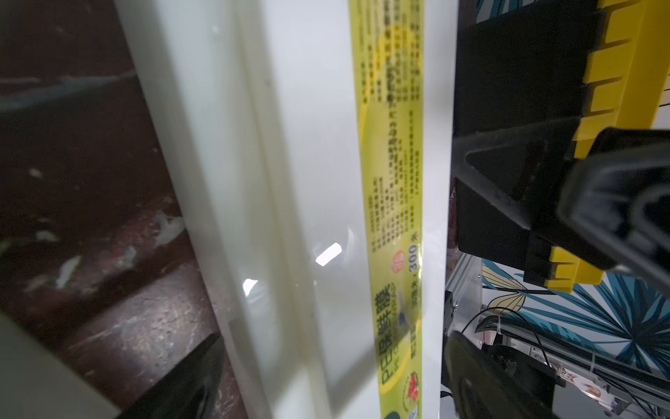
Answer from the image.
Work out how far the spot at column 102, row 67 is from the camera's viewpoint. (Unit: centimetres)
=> about 9.0 cm
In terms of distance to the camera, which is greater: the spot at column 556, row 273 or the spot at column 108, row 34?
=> the spot at column 556, row 273
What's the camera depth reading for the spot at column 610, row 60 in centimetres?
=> about 21.4 cm
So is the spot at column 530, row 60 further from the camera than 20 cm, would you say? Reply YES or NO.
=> YES
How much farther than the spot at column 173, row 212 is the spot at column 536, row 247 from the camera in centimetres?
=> about 21.3 cm
